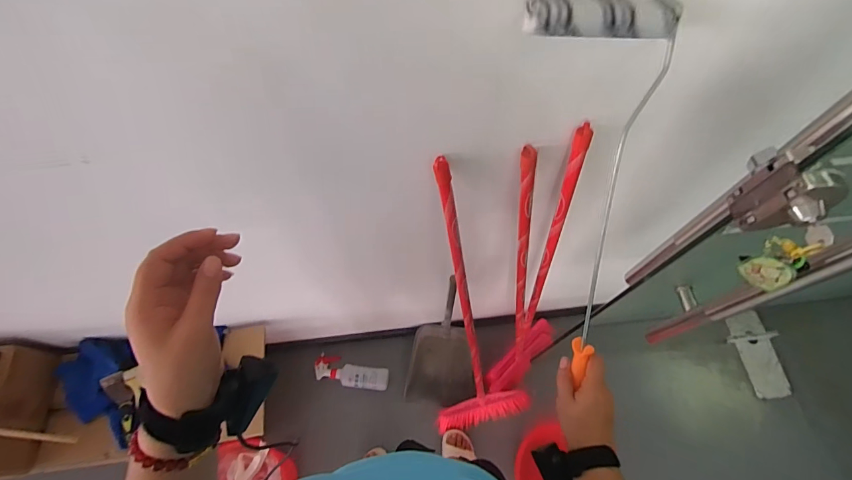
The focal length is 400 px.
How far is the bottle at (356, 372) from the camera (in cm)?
143.8
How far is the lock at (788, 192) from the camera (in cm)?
42.9
